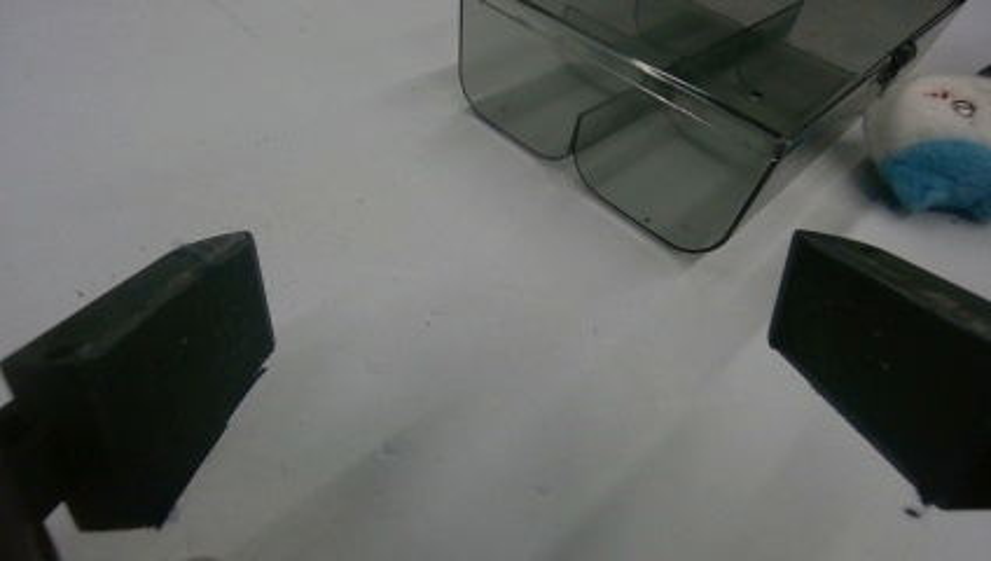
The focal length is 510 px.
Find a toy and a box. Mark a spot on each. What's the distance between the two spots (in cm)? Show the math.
Toy: at (936, 141), depth ≈ 18.3 cm
Box: at (704, 106), depth ≈ 12.5 cm
Difference across the image ≈ 10.9 cm
Depth difference = 18.3 - 12.5 = 5.8 cm
Total distance = √(difference across the image² + depth difference²) = √(10.9² + 5.8²) = 12.3 cm
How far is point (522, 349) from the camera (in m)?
0.135
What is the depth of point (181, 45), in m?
0.217
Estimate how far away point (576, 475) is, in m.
0.115
